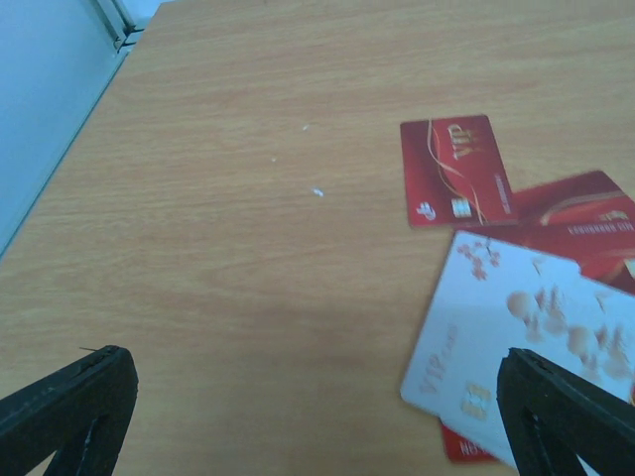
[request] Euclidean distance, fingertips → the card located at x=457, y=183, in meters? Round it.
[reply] 0.16
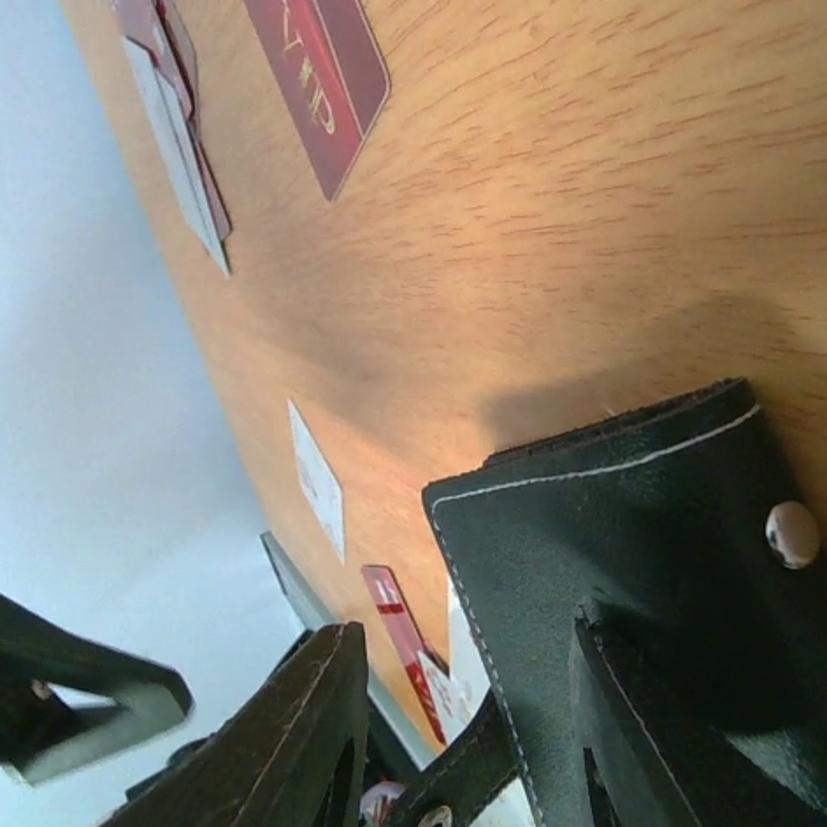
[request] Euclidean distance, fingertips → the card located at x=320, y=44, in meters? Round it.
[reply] 0.12
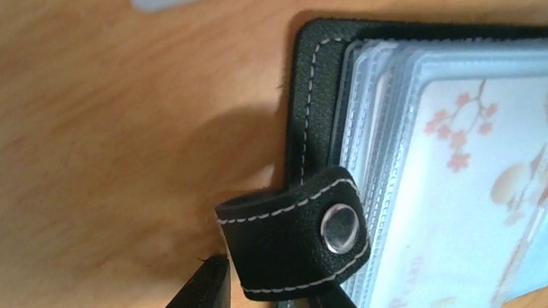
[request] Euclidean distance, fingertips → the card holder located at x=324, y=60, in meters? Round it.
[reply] 0.06
